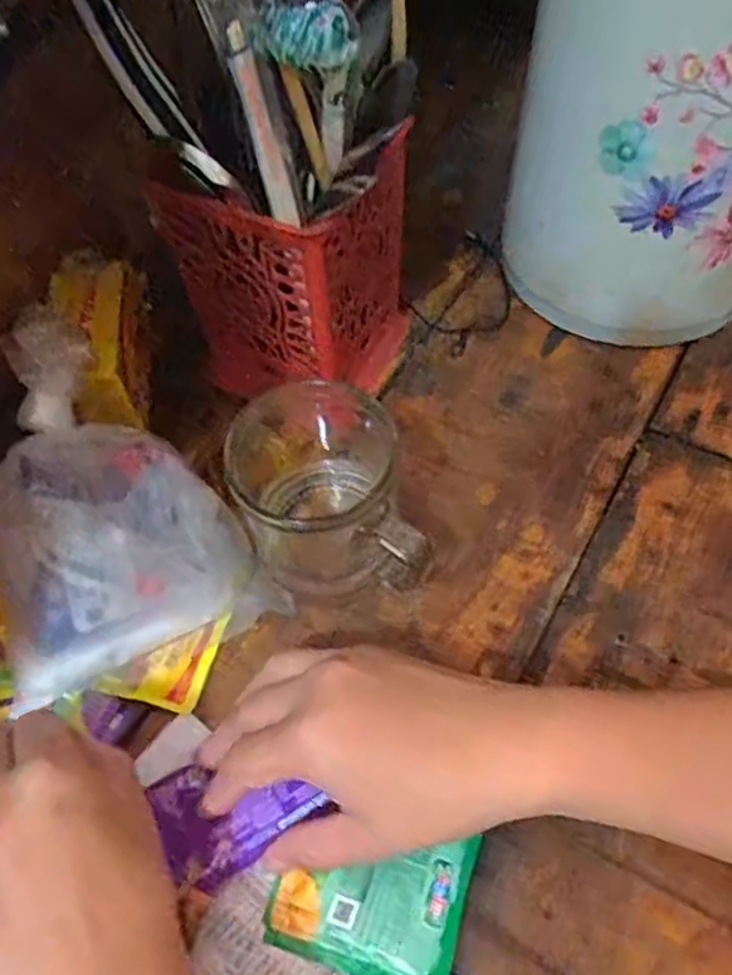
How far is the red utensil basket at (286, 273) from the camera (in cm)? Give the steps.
Endpoints: (375, 153), (375, 392)
Physical size ~ 12.9 cm
Size in the image = 392 - 153 = 239 px
Focal length ~ 750 px
Distance from the camera = focal length * physical size / size in the image = 750 * 12.9 / 239 = 40.5 cm
